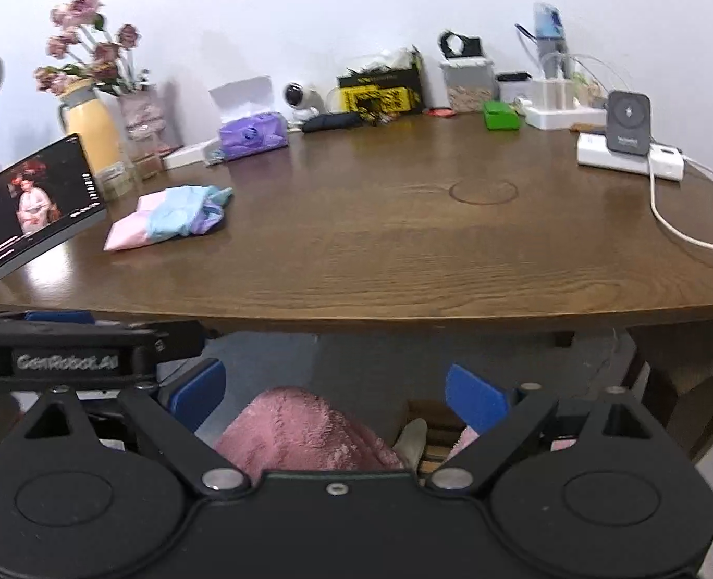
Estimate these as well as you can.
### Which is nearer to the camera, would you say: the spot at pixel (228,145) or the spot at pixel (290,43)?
spot at pixel (228,145)

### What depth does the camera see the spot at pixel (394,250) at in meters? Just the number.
0.32

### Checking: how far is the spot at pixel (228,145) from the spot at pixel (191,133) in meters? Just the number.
0.45

